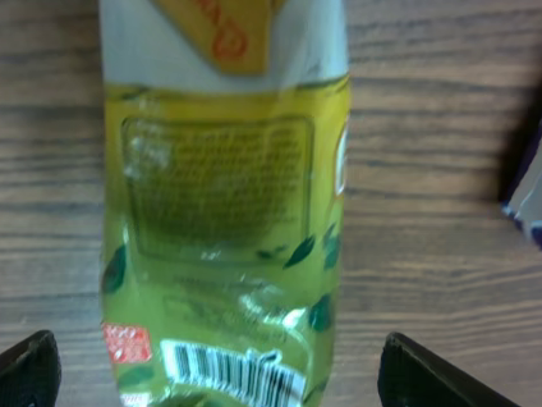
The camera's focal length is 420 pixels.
fingertips → the wipes packet at pixel column 225, row 42 (mm): 67
